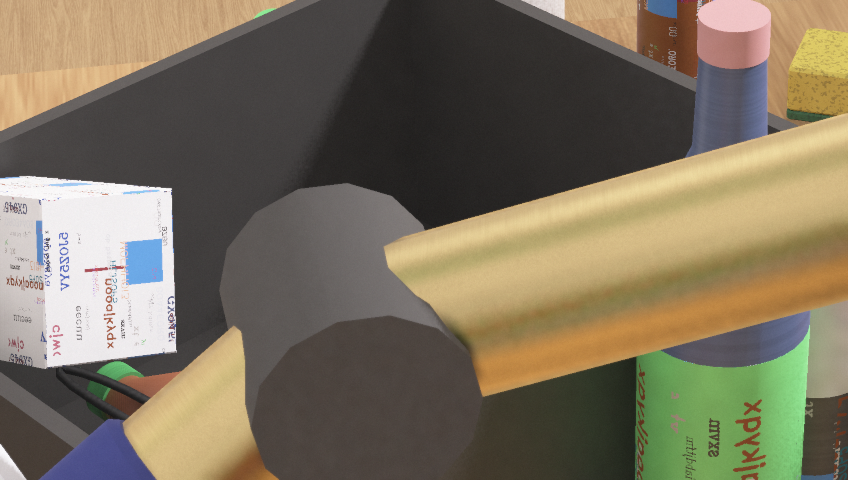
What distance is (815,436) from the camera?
1.20m

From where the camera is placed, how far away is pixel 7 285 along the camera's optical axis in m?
1.14

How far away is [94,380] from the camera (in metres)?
1.26

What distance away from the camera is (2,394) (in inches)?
42.14

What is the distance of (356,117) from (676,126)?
0.21m

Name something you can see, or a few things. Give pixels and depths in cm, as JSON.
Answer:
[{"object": "box", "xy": [84, 272], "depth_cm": 113.0}]

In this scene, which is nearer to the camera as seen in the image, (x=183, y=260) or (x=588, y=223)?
(x=588, y=223)

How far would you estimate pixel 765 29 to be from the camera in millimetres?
1047

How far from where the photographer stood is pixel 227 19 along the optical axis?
11.135ft

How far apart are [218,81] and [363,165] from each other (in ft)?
0.44

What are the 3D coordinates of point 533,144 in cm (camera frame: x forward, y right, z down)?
(137.9, 5.9, -5.1)

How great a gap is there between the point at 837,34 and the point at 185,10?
192.7cm

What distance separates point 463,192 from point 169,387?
652 mm

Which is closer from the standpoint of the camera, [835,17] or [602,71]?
[602,71]

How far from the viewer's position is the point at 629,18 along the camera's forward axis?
1.69 m

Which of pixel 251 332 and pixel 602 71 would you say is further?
pixel 602 71

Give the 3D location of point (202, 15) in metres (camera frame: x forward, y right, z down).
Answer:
(3.406, -0.295, -0.299)

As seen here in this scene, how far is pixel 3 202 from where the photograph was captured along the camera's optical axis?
1.14m
